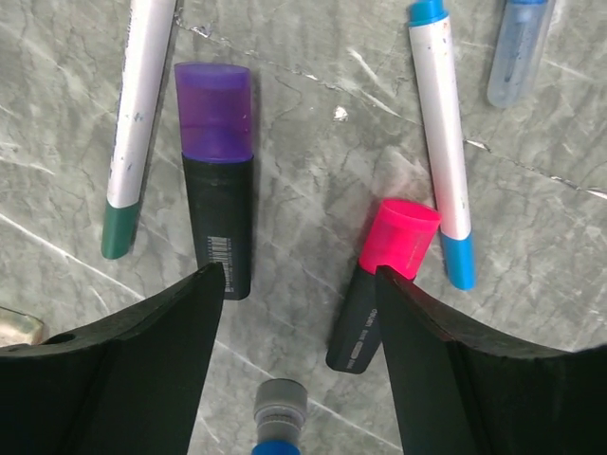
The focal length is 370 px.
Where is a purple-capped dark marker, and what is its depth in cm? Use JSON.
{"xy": [213, 92], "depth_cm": 12.6}
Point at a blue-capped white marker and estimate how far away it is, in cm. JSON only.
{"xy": [431, 24], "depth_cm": 11.7}
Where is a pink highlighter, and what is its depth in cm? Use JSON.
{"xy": [405, 225], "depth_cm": 15.0}
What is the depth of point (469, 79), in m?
0.136
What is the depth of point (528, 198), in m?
0.160
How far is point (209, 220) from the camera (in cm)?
15.3
